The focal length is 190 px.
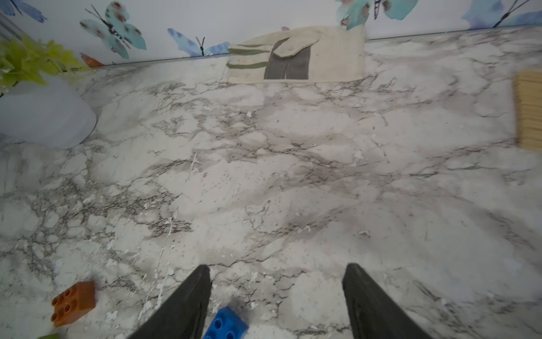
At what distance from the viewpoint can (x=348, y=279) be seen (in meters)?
0.096

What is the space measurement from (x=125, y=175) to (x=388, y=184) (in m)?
0.389

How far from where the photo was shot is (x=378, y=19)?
1.066 feet

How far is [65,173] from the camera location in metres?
0.342

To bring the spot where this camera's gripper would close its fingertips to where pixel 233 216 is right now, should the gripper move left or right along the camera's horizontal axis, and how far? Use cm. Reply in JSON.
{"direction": "left", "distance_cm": 5.2}

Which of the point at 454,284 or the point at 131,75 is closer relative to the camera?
the point at 454,284

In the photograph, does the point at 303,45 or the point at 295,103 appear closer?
the point at 295,103

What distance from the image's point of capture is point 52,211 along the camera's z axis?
31.2cm

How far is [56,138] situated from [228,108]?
30.1cm

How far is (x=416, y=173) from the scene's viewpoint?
22.3 centimetres

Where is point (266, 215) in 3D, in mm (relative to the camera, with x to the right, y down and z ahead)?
(-8, 55, 240)

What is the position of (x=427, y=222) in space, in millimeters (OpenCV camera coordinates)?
(164, 53, 201)

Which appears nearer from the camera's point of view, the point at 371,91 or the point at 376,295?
the point at 376,295

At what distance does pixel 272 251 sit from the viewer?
0.220 metres

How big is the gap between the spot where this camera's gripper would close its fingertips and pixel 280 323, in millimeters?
135

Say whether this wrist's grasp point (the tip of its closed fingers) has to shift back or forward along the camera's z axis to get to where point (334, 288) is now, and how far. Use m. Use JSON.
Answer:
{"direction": "forward", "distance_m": 0.099}

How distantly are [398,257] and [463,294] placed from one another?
0.179 ft

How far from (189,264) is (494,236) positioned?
0.326m

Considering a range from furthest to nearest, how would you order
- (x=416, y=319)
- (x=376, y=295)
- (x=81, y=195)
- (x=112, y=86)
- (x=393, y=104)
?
(x=112, y=86), (x=81, y=195), (x=393, y=104), (x=416, y=319), (x=376, y=295)

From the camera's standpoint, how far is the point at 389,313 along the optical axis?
0.216 ft

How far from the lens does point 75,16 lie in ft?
1.347

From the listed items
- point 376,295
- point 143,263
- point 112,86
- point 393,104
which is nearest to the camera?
point 376,295

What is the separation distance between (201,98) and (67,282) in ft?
1.043

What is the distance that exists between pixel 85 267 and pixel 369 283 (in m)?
0.357

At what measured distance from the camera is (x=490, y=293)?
0.169 metres

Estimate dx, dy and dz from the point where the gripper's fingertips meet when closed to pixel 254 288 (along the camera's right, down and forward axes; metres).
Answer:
(-0.020, 0.072, 0.114)

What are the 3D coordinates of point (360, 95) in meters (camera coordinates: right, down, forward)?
(0.131, -0.102, 0.284)
